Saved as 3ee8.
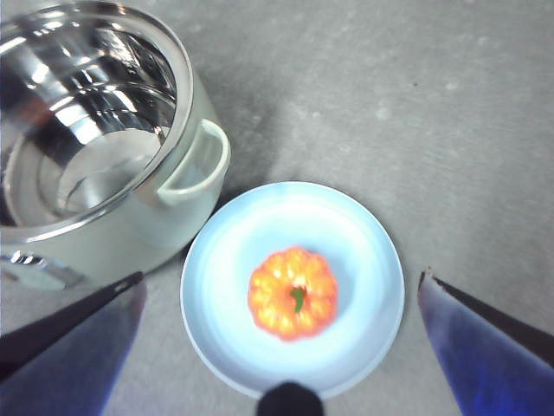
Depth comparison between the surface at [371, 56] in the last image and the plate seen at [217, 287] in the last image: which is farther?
surface at [371, 56] in the last image

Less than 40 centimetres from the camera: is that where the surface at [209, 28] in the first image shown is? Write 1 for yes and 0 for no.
0

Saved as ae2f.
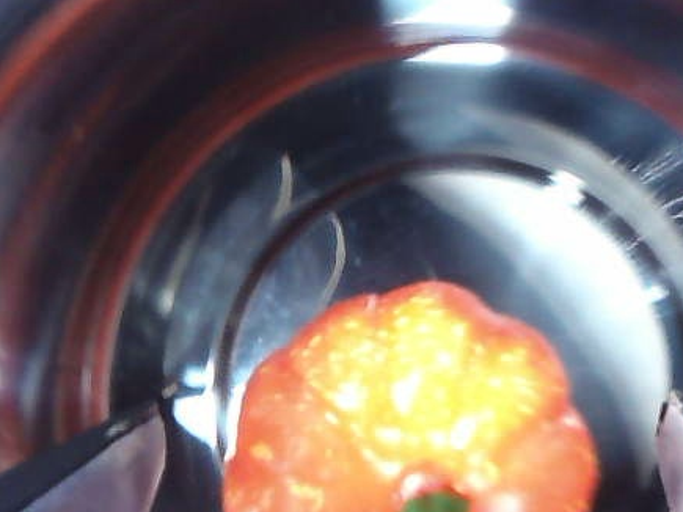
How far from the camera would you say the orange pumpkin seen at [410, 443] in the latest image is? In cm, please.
13.1

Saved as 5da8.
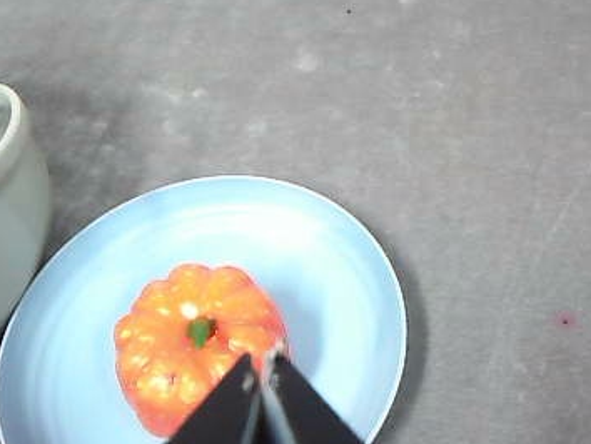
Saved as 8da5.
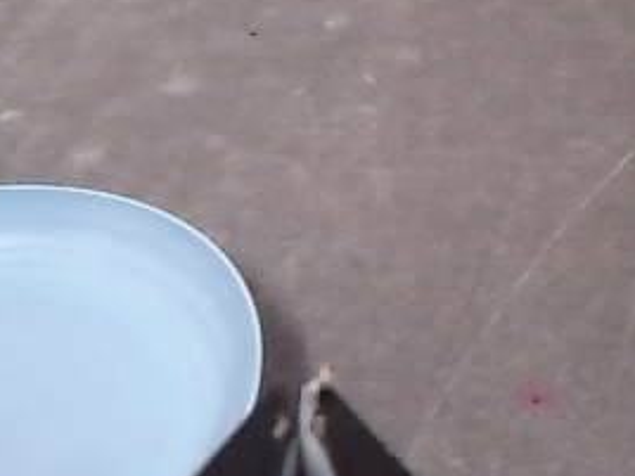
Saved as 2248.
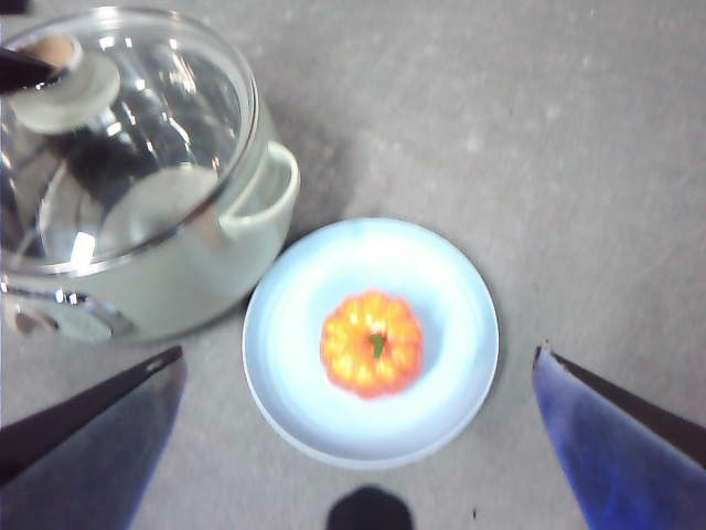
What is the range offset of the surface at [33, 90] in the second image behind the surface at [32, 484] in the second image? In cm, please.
3.9

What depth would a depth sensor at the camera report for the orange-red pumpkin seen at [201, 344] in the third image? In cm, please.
31.4

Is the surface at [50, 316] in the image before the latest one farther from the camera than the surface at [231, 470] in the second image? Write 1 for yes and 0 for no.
1

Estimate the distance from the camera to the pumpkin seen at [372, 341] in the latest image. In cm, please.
34.8

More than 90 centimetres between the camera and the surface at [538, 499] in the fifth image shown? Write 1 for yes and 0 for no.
0

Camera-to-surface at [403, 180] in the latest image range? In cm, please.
48.1

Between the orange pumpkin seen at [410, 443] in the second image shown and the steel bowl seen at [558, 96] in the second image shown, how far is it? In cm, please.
10.7

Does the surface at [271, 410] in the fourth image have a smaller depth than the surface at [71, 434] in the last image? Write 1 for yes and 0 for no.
0

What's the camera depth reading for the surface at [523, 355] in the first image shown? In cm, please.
8.2

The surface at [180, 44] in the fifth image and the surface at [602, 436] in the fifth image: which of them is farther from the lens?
surface at [180, 44] in the fifth image

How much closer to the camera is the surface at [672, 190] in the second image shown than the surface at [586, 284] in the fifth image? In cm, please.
23.0

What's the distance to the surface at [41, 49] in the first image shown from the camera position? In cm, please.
36.5

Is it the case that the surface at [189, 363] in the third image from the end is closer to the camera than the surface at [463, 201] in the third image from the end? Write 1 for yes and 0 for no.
1

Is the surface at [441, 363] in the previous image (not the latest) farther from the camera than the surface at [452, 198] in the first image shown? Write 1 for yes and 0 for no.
0

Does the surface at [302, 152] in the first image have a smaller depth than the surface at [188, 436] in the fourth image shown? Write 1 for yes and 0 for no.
0

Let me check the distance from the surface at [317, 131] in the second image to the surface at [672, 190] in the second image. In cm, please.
9.9

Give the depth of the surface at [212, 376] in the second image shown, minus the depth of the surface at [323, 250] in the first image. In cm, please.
-17.7

